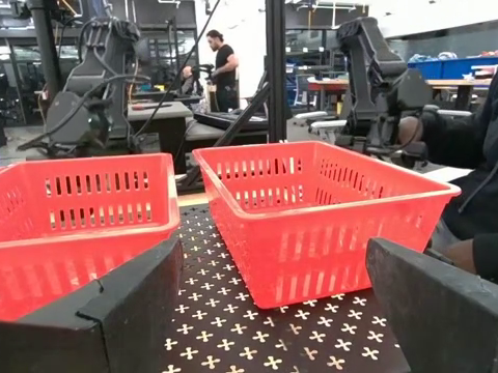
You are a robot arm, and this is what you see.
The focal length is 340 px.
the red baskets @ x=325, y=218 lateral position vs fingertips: right: 0.026m
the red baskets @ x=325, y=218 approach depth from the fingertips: 0.040m
